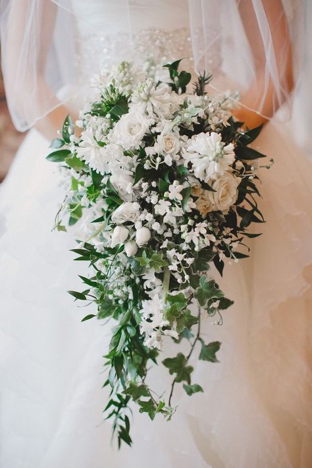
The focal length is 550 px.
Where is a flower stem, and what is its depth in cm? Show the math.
Position in the image: (189, 355)
Endpoints: (168, 405), (199, 307)
Apparent span = √((199 - 168)² + (405 - 307)²) = 103 px
Actual span ≈ 17.3 cm
Depth = focal length × actual span / apparent span = 550 × 17.3 / 103 = 92.4 cm
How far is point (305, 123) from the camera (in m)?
1.028
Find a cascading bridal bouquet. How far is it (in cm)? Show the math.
Position in the image: (155, 221)
Endpoints: (131, 442), (165, 66)
Apparent span = √((165 - 131)² + (442 - 66)²) = 378 px
Actual span ≈ 59.0 cm
Depth = focal length × actual span / apparent span = 550 × 59.0 / 378 = 85.8 cm
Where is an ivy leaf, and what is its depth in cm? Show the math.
Position in the image: (207, 291)
Endpoints: (195, 297), (216, 287)
Apparent span = √((216 - 195)² + (297 - 287)²) = 23 px
Actual span ≈ 3.5 cm
Depth = focal length × actual span / apparent span = 550 × 3.5 / 23 = 83.7 cm
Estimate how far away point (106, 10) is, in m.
1.065
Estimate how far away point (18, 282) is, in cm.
98.0
